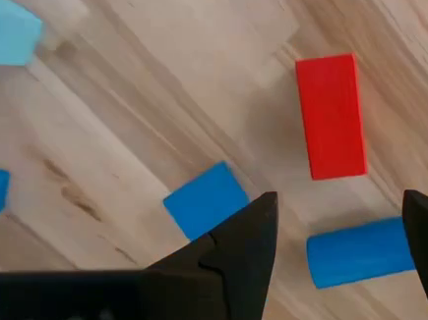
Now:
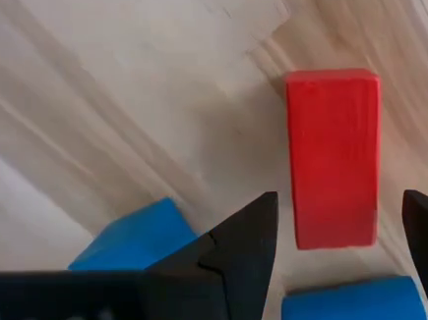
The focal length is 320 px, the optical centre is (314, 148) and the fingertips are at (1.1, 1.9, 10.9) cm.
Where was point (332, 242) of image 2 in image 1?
[336, 174]
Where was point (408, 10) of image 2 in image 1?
[378, 14]
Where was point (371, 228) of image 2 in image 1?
[363, 162]
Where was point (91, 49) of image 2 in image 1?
[175, 61]
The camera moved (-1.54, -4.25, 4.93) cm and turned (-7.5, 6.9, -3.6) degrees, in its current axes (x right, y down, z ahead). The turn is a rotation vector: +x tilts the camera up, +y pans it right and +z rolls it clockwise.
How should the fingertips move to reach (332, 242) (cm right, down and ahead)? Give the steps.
In image 1: (336, 174)
Lens distortion: small
With the camera's turn undone = (336, 174) rotated by (7.5, -6.9, 3.6) degrees = (297, 132)
Disparity in y = 132 - 242 = -110 px
Pixels from centre = 132 - 148 = -16 px
Depth = (focal length * move down - pixels from centre * move ahead) / disparity = (320 * (-4.25) - (-16) * 4.93) / (-110) = (-1360 - (-78.88)) / (-110) = -1281.12 / (-110) = 11.6 cm
Right of the camera = (x - centre x) * depth / focal length = (332 - 314) * 11.6 / 320 = 0.7 cm
Down from the camera = (y - centre y) * depth / focal length = (242 - 148) * 11.6 / 320 = 3.4 cm
From the fingertips = (right, down, depth) - fingertips = (0.7, 3.4, 11.6) - (1.1, 1.9, 10.9) = (-0.4, 1.5, 0.7) cm
Would closing now pinch that exact spot? maybe
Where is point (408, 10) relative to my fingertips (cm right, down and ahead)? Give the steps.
In image 1: (378, 14)
Lens distortion: small
With the camera's turn undone = (378, 14) rotated by (7.5, -6.9, 3.6) degrees = (351, -32)
Disparity in x = 351 - 408 = -57 px
Pixels from centre = 351 - 314 = 37 px
Depth = (focal length * move right - pixels from centre * move ahead) / disparity = (320 * (-1.54) - 37 * 4.93) / (-57) = (-492.8 - 182.41) / (-57) = -675.21 / (-57) = 11.8 cm
Right of the camera = (x - centre x) * depth / focal length = (408 - 314) * 11.8 / 320 = 3.5 cm
Down from the camera = (y - centre y) * depth / focal length = (10 - 148) * 11.8 / 320 = -5.1 cm
From the fingertips = (right, down, depth) - fingertips = (3.5, -5.1, 11.8) - (1.1, 1.9, 10.9) = (2.4, -7.0, 0.9) cm
Would closing now pinch that exact spot? no
